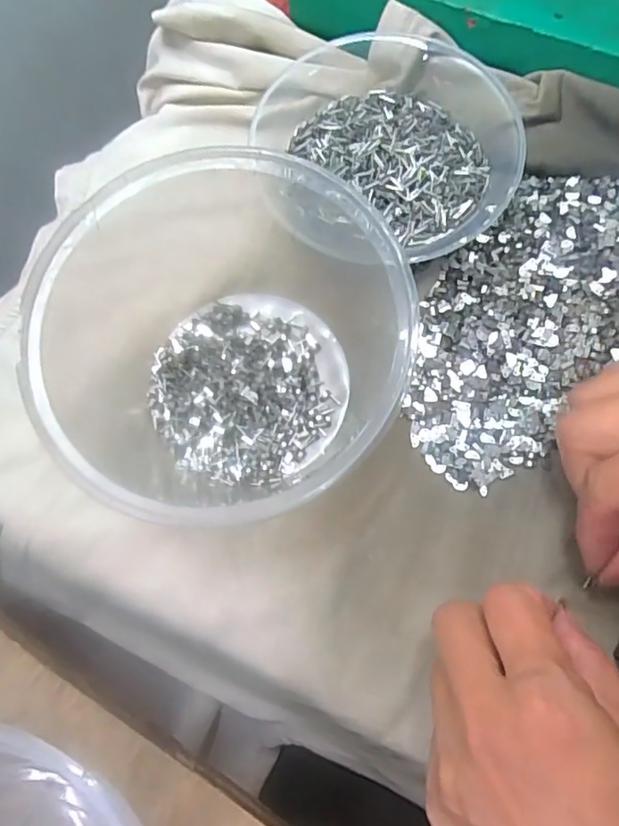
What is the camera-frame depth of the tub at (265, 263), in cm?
23.2
